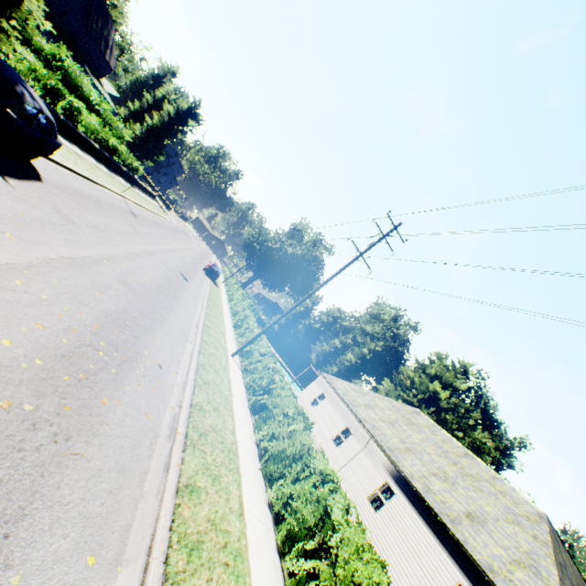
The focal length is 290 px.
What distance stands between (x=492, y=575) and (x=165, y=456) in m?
13.1

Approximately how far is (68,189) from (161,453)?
10.5 meters

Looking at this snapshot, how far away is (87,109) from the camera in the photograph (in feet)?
75.8

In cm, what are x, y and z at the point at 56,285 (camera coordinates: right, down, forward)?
(-479, -16, 593)

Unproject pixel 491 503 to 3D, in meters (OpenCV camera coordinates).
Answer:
(9.96, 10.56, 14.72)

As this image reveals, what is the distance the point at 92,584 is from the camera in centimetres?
295

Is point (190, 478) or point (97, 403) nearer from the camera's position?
point (97, 403)

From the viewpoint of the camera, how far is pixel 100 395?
489cm

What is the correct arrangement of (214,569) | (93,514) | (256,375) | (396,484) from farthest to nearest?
(396,484), (256,375), (214,569), (93,514)

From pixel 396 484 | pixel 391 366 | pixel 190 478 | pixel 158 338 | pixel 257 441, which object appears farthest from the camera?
pixel 391 366

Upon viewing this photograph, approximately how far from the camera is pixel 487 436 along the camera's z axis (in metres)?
60.9

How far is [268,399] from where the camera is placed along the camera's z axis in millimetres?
11383

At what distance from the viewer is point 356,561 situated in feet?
17.4

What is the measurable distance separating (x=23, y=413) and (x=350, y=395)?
22867 millimetres

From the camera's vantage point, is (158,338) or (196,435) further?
(158,338)

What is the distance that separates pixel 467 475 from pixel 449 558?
6.01 meters

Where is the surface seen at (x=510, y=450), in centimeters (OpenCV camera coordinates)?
(4750, 3430, 6400)

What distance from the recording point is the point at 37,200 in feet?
25.8

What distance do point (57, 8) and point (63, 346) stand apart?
47004 mm

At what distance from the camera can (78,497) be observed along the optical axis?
3406mm

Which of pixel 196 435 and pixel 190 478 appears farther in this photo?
pixel 196 435

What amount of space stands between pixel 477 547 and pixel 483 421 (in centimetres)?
7305

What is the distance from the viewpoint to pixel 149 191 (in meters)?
35.7
